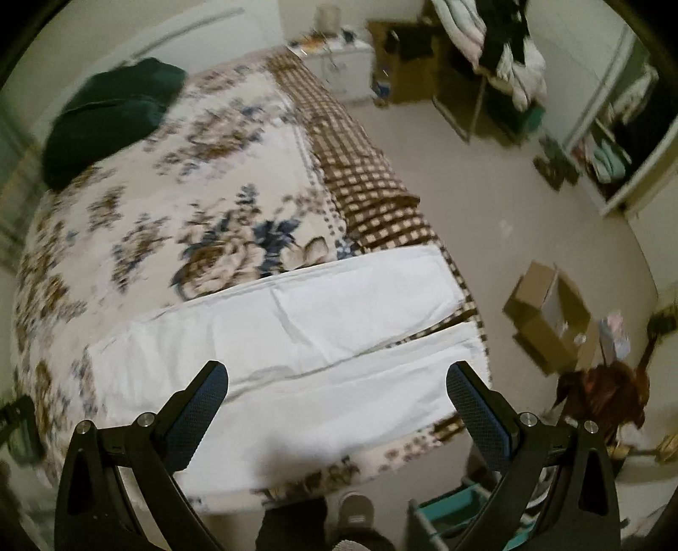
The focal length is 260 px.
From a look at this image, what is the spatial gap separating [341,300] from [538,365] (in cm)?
145.9

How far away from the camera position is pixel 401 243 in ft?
2.28

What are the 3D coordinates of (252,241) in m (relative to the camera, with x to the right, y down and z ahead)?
(-0.244, -0.133, 0.707)

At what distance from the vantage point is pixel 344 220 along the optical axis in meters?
0.72

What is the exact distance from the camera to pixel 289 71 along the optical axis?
3.780ft

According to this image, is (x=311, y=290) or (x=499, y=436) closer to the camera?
(x=499, y=436)

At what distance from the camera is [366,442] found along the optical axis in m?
0.55

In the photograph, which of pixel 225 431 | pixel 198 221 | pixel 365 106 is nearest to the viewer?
pixel 225 431

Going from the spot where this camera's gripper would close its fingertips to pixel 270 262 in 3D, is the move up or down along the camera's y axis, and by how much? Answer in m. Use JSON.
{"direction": "up", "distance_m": 0.104}

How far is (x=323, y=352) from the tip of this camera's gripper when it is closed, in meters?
0.49

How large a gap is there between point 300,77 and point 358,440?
1674 mm

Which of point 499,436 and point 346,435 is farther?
point 346,435

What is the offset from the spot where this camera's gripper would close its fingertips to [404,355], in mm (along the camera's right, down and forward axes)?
(157, 126, 471)

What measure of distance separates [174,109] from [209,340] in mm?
1462

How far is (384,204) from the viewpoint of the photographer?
0.74 meters

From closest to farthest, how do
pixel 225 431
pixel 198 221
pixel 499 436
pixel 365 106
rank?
pixel 499 436, pixel 225 431, pixel 198 221, pixel 365 106

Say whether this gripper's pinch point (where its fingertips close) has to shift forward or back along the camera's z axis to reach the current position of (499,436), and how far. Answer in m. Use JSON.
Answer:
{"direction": "back", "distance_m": 0.057}

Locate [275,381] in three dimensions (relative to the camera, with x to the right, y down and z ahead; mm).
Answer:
(-153, 224, 589)

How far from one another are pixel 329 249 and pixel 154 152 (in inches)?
41.96

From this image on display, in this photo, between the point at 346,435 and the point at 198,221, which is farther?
the point at 198,221

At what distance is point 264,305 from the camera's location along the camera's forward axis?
25.13 inches

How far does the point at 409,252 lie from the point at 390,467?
56.6cm

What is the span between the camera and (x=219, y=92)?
110.1 centimetres

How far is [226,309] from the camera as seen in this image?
0.63 metres

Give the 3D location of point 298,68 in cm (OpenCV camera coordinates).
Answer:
(-24.8, -134.1, 116.4)

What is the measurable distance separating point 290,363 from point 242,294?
0.22 metres

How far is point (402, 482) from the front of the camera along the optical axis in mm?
1045
